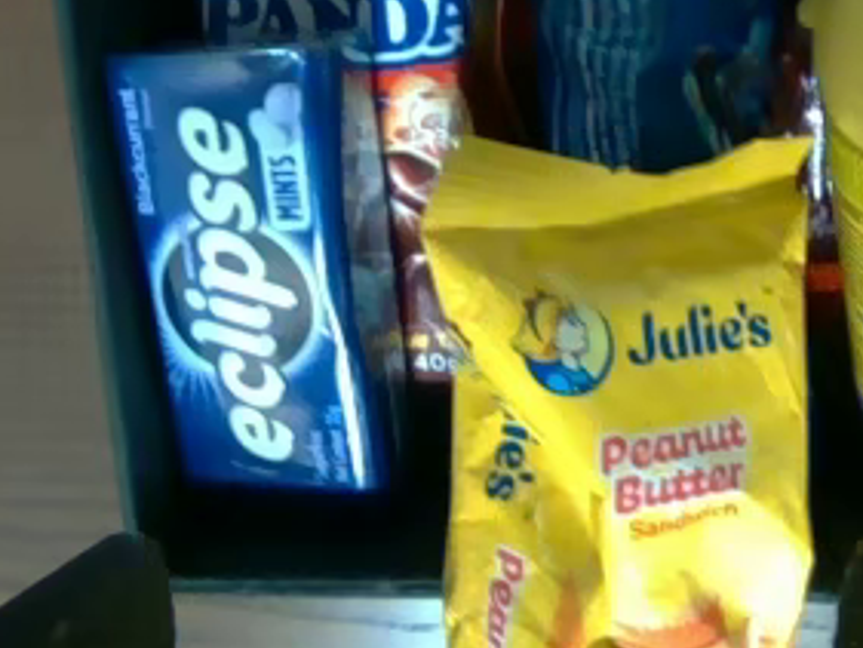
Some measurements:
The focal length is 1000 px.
[request] As the camera sees it, on which side, right or left, is the yellow packet at 615,277 free to be touched without a sideways swipe also catching the blue packet at 247,118?
[reply] right
[request] If a printer prints this photo starting from its bottom edge, which of the yellow packet at 615,277 or the blue packet at 247,118 gets printed first?
[reply] the yellow packet
[request] Which one, the blue packet at 247,118 or the yellow packet at 615,277, is not the leftmost of the two?
[reply] the yellow packet
